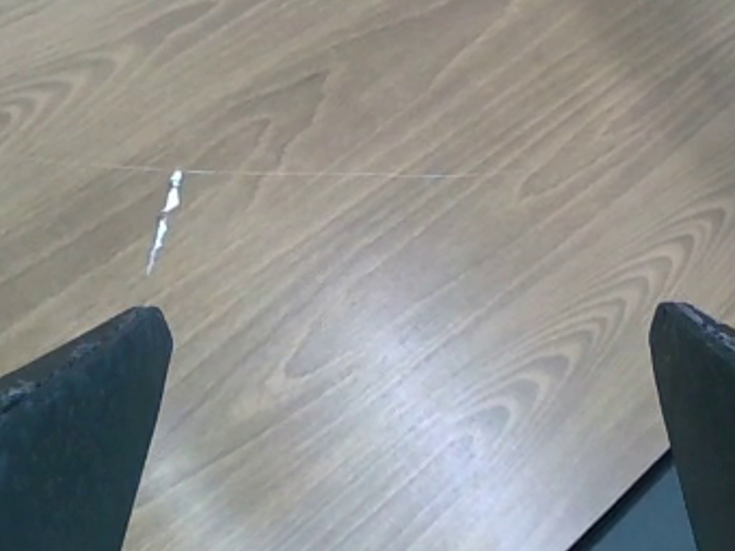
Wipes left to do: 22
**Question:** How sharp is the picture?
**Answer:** Slightly soft and grainy

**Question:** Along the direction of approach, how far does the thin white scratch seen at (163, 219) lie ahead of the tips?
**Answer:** ~160 millimeters

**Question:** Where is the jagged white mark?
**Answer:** It is on the wood-grain surface, just below the left end of a thin pale line.

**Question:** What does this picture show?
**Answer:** Two dark gripper fingers are over a brown wood-grain surface that has a jagged white mark and a thin pale line on it.

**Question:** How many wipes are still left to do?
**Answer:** 22 wipes

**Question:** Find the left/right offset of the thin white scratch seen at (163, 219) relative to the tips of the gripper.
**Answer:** 110 millimeters to the left

